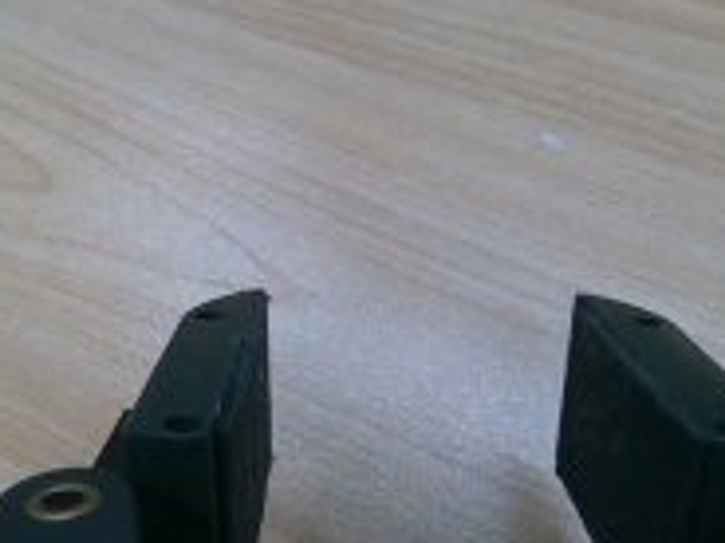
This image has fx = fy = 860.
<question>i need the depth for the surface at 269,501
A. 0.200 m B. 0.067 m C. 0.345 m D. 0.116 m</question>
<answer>D.</answer>
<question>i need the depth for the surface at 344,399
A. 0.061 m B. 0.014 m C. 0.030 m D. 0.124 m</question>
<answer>D.</answer>
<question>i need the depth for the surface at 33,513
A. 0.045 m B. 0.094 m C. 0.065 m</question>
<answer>C.</answer>
